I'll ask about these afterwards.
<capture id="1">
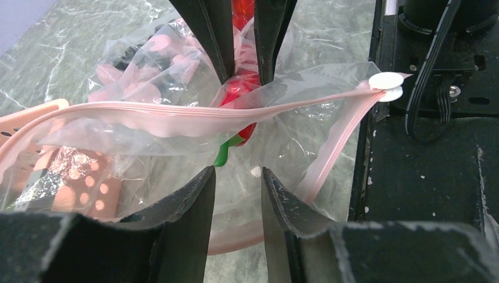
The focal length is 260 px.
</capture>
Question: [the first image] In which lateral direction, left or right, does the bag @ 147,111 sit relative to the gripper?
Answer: Left.

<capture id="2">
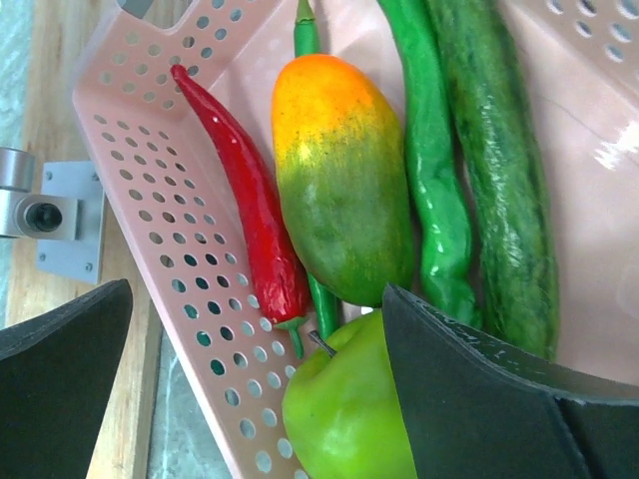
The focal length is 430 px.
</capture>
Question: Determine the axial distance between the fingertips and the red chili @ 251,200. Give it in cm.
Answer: 9.5 cm.

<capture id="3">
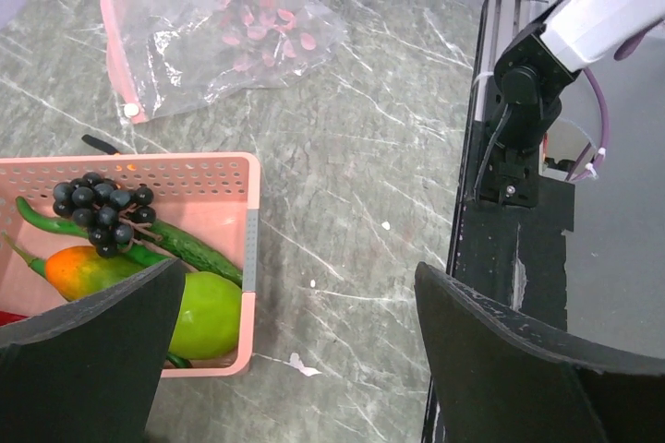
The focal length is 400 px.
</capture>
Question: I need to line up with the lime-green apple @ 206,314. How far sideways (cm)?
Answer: Left 8.5 cm.

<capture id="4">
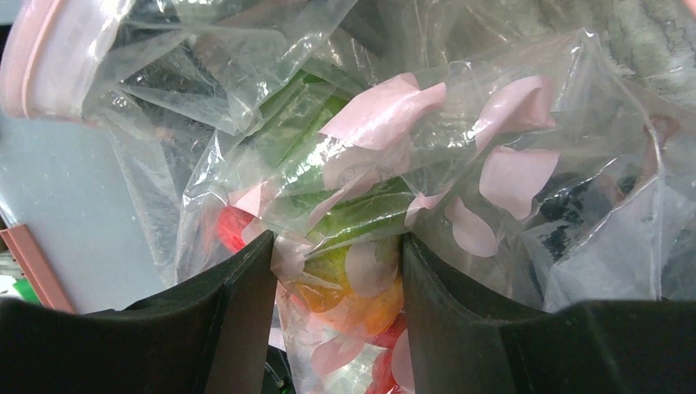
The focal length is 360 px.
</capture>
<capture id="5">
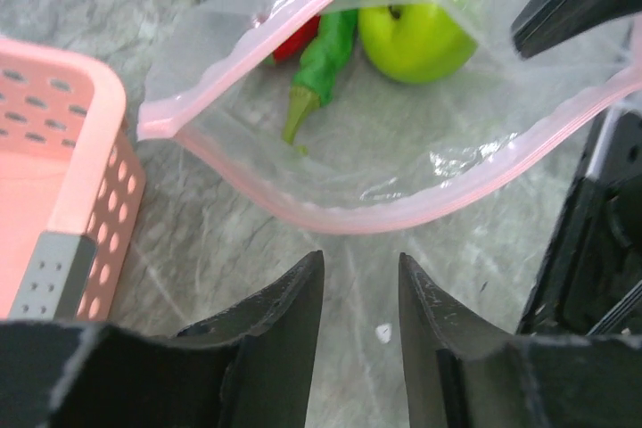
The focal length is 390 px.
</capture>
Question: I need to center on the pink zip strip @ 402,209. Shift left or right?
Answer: Right.

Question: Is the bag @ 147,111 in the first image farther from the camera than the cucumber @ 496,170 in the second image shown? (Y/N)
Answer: N.

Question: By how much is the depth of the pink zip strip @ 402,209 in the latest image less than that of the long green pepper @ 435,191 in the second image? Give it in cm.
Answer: 2.6 cm.

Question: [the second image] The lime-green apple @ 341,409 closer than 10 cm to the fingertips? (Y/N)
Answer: Y.

